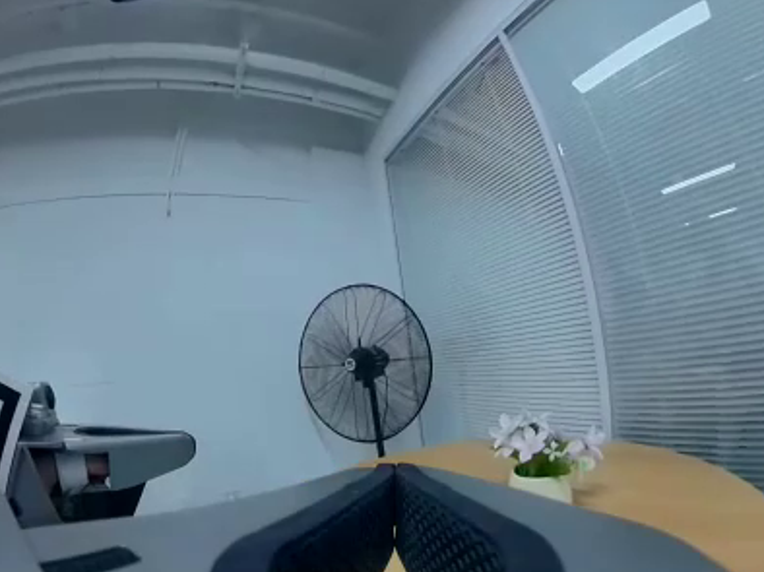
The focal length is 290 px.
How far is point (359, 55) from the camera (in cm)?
192.3
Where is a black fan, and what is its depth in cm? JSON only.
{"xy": [365, 355], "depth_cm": 142.7}
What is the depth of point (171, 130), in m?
1.488
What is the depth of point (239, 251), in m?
1.580
